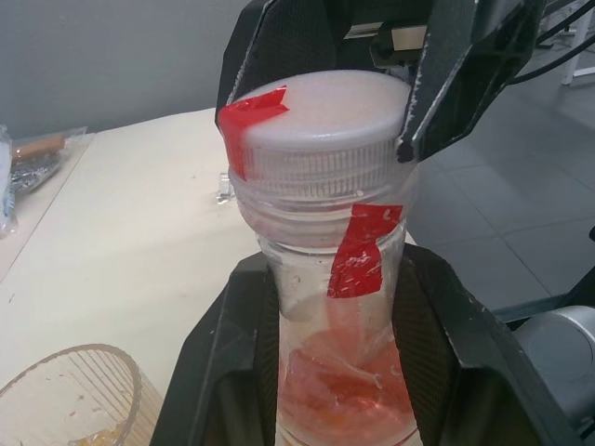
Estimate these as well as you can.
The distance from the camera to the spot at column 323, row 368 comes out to 93 mm.
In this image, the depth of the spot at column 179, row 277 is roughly 325 mm.
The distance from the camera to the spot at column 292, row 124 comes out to 60 mm.
